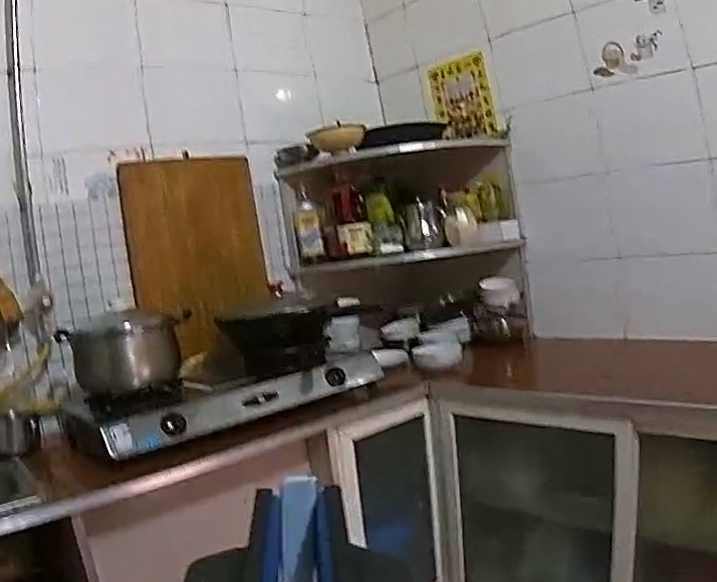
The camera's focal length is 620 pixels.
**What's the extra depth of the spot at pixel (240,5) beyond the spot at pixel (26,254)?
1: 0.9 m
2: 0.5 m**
2

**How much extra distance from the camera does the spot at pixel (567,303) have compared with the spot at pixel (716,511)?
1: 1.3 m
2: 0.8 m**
2

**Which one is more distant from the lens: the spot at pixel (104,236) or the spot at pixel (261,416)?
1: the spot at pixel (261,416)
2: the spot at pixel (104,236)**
2

